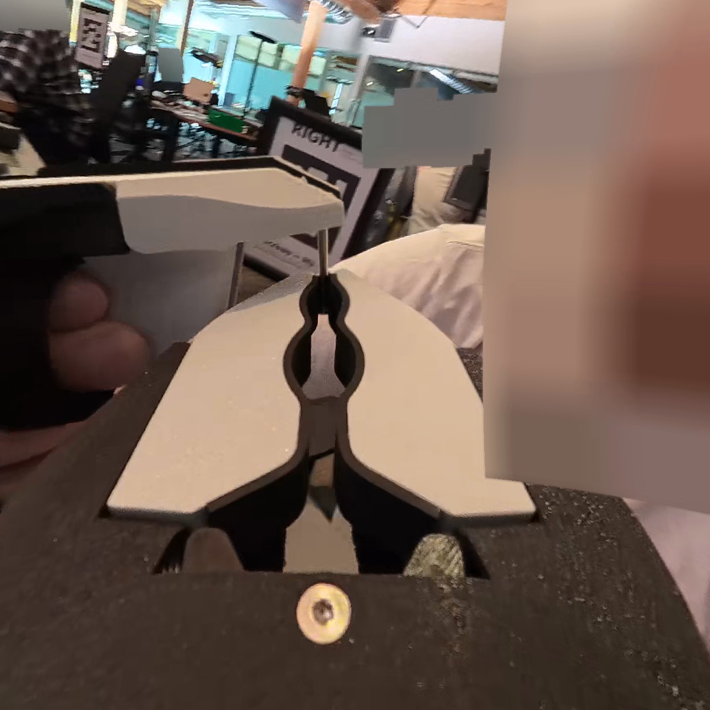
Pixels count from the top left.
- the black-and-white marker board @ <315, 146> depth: 72.5 cm
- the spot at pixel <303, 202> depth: 10.6 cm
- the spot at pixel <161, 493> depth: 6.7 cm
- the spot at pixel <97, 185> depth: 8.2 cm
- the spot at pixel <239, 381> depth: 8.6 cm
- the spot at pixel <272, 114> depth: 71.7 cm
